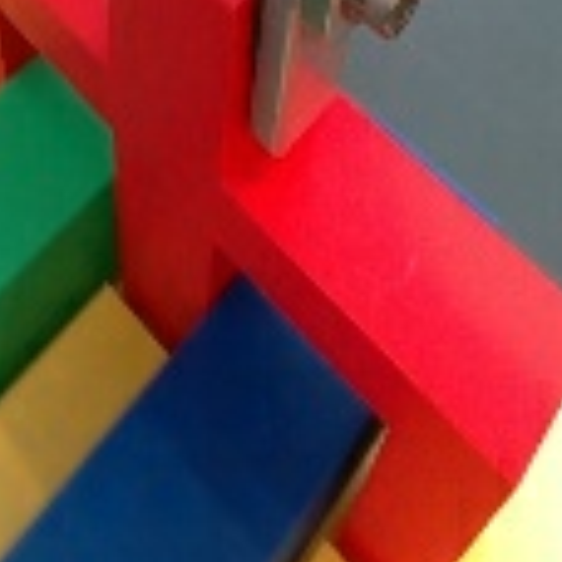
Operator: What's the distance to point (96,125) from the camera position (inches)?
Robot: I'd say 7.4in.
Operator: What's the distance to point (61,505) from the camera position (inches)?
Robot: I'd say 5.9in.
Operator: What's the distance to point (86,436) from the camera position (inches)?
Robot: I'd say 7.2in.
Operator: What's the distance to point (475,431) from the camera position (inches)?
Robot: I'd say 5.2in.
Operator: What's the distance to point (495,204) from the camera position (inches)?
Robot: I'd say 11.8in.
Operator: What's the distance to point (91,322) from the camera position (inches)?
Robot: I'd say 7.7in.
